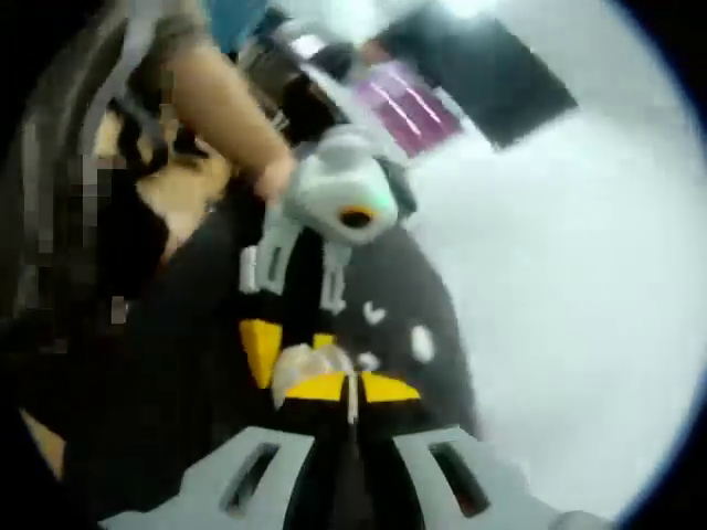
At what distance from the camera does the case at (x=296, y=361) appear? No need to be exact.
0.14 m

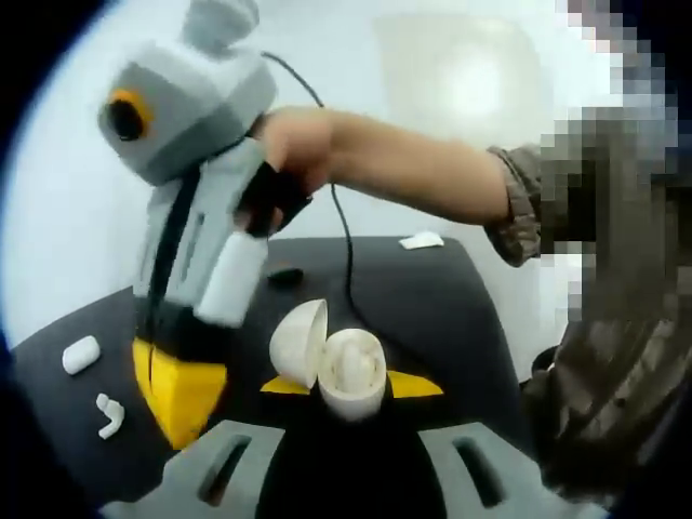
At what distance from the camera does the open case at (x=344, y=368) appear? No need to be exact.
0.08 m

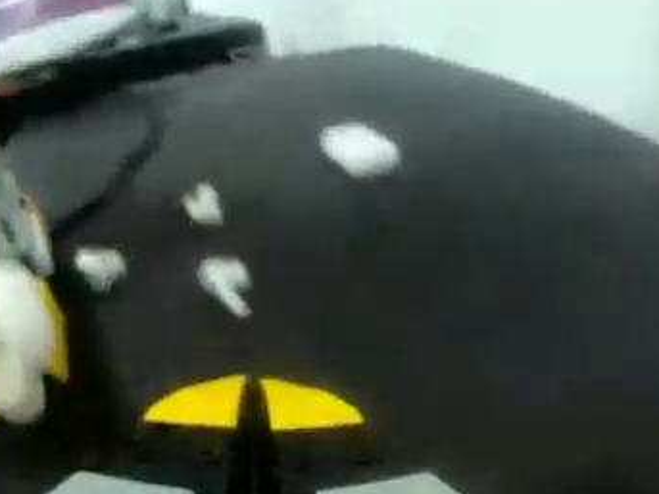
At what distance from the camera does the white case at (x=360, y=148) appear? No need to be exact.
0.30 m

